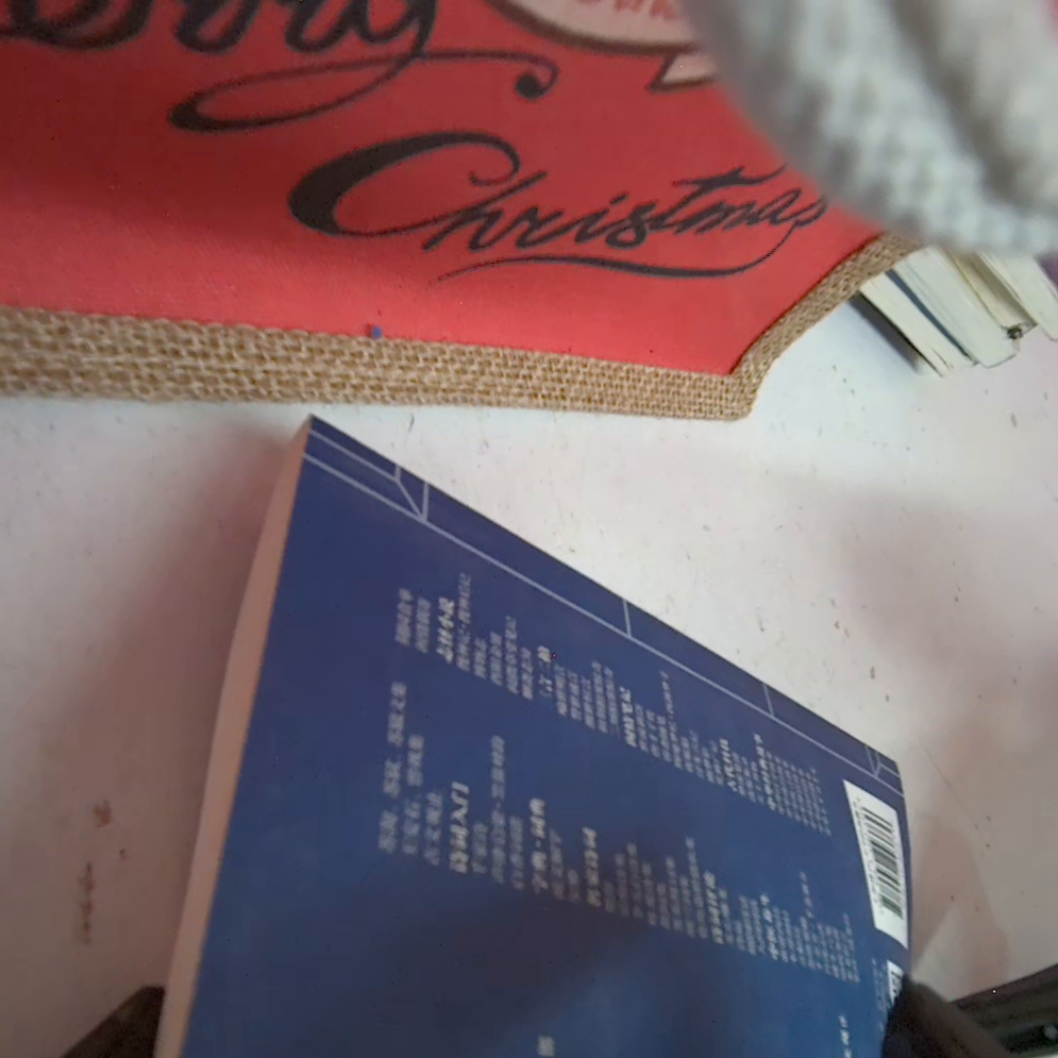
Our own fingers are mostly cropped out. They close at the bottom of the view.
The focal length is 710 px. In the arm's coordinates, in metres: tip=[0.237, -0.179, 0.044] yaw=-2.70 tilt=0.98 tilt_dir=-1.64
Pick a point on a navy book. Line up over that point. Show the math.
Navy book: pixel (533, 906)
Where the gripper would land: (522, 1029)
Gap right in the image ≈ 0.004 m
Gap up in the image ≈ 0.015 m
Image right, in the arm's axes = (cos(yaw), sin(yaw)) = (cos(-2.70), sin(-2.70)) = (-0.904, -0.427)
Image up, in the arm's axes = (-sin(yaw), cos(yaw)) = (0.427, -0.904)
Move = gap right × image right + gap up × image up = 0.004 × (-0.904, -0.427) + 0.015 × (0.427, -0.904) = (0.003, -0.015) m
New position = tip + move = (0.237, -0.179) + (0.003, -0.015) = (0.240, -0.194) m
Distance to move = √(0.003² + (-0.015)²) = 0.015 m
Lined up to begin with (within 0.02 m)? 0.015 < 0.02, so yes
